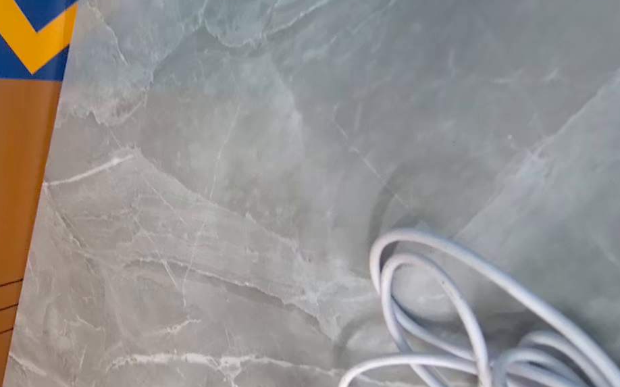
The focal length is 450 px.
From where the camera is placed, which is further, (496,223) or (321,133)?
(321,133)

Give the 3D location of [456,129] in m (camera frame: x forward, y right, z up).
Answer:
(0.168, 0.050, 0.019)

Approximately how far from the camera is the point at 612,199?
145 mm

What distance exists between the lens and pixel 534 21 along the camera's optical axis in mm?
153

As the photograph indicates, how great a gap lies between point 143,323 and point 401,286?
188 millimetres

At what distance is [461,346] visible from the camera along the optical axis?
174mm

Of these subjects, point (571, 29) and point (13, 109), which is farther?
point (13, 109)

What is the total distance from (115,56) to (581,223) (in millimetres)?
246

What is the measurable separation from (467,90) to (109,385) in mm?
313

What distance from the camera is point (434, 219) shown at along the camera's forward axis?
0.574 ft

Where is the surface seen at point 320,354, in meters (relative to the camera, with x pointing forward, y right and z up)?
(0.211, 0.004, -0.072)

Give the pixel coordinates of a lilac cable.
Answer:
(421,236)

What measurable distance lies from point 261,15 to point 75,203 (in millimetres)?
199

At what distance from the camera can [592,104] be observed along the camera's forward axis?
0.480ft

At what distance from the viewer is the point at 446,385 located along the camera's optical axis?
178 millimetres

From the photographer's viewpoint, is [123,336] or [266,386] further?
[123,336]

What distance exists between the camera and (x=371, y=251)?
0.190 metres

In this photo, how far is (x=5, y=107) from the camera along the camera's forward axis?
318mm
